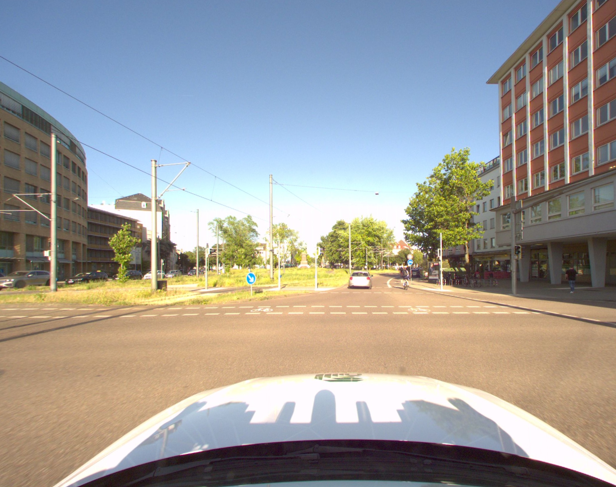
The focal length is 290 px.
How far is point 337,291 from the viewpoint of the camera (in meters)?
19.2

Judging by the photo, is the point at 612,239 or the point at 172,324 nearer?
the point at 172,324

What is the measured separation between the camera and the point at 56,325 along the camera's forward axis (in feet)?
28.2

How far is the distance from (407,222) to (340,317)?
3814cm

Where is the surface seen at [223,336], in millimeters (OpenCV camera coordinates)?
(-1820, 2018, 6420)

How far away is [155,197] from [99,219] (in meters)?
76.7

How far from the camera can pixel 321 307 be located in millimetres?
10856

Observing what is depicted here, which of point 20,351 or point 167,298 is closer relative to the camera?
point 20,351

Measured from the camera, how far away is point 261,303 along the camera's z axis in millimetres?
12685

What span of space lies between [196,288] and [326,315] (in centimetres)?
1652

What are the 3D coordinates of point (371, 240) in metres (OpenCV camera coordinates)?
(17.24, -0.79, 76.63)

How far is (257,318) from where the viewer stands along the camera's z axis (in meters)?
8.61

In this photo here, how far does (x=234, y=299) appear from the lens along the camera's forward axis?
13.8 meters

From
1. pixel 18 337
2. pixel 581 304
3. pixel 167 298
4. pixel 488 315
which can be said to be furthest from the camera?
pixel 167 298

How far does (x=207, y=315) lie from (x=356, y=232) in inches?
2783

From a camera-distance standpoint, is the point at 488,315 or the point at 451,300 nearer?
the point at 488,315

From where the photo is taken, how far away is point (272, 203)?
3161 cm

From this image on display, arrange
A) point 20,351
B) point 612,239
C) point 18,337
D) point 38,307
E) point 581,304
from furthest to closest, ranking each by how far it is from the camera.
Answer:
point 612,239 → point 38,307 → point 581,304 → point 18,337 → point 20,351

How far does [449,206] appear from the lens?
93.7 feet

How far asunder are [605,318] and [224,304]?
13.5 metres

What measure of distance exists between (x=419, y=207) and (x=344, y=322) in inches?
1364

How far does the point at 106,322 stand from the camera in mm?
8949

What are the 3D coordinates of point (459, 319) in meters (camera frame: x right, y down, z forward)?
(4.46, 2.18, 7.95)
